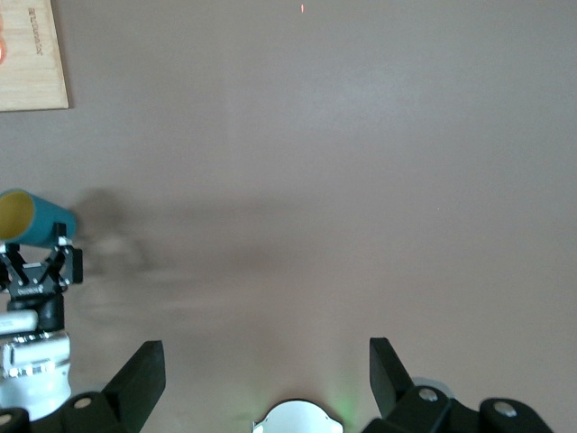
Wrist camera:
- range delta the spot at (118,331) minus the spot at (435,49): 5 inches
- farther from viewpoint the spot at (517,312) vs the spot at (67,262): The spot at (517,312)
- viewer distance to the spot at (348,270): 26 inches
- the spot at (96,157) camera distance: 25 inches
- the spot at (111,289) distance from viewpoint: 27 inches
